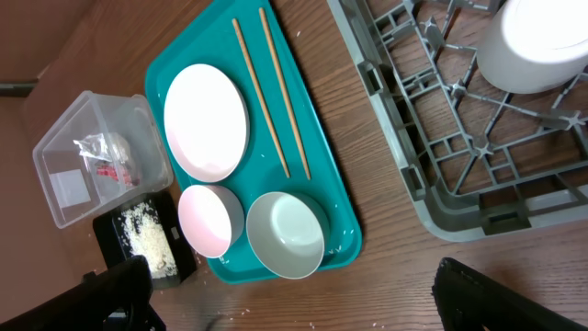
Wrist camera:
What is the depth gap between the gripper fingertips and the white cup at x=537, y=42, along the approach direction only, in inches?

The approach depth from the fingertips to the white cup at x=537, y=42 is about 4.6 inches.

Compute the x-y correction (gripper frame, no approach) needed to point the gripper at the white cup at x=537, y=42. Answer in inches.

To line the gripper up with the white cup at x=537, y=42 in its own frame, it should move 5.6 inches to the right and 2.5 inches up.

